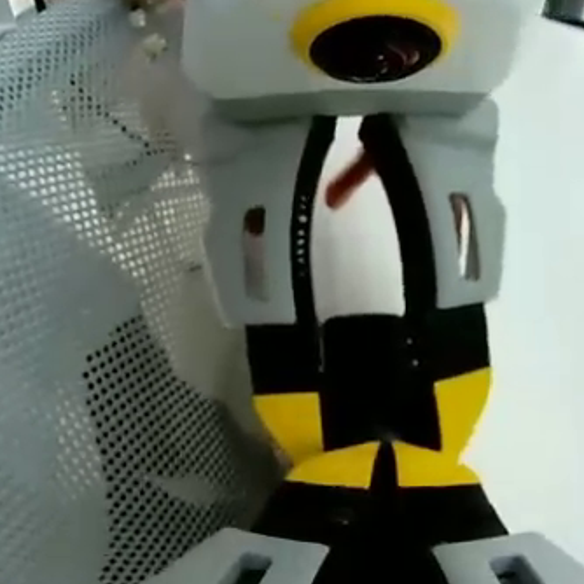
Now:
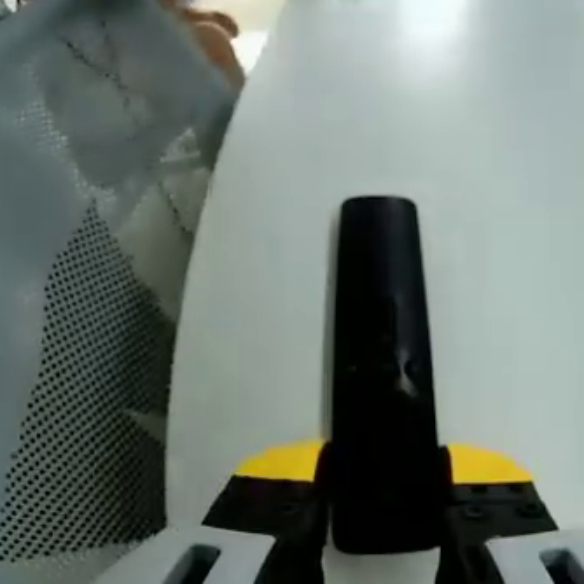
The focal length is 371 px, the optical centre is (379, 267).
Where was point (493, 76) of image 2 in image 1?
[554, 147]
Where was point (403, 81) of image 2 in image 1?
hidden
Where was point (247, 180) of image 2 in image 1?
[335, 278]
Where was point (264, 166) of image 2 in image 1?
[352, 260]
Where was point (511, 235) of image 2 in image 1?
out of view
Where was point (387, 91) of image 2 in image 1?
hidden
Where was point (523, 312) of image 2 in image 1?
out of view
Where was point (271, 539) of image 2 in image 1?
on the gripper
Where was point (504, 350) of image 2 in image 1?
out of view
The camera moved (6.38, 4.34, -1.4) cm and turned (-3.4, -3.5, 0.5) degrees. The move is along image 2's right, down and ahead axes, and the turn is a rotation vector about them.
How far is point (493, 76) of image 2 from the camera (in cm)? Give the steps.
Same point in image 1: (554, 147)
Lens distortion: too large to triangulate
Estimated depth ≈ 26.7 cm
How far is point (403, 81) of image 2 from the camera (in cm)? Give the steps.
Same point in image 1: hidden, so can't triangulate
Estimated depth ≈ 25.4 cm
